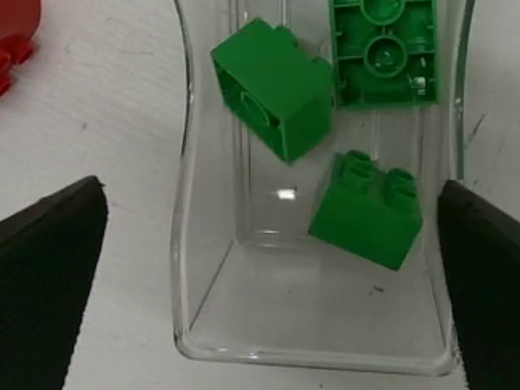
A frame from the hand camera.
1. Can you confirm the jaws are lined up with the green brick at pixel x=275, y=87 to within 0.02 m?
Yep
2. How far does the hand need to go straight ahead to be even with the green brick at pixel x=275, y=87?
Roughly 0.042 m
